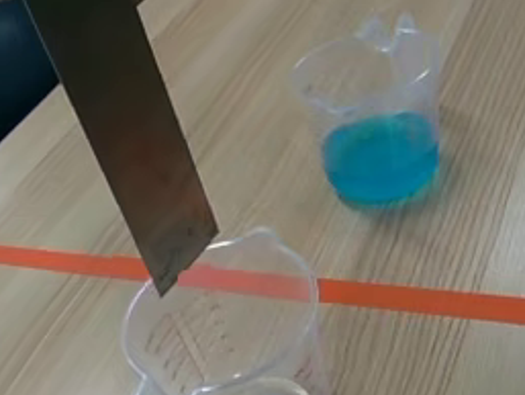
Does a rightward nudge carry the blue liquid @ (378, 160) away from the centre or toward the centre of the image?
away from the centre
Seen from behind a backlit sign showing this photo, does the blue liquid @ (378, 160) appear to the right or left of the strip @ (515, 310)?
right
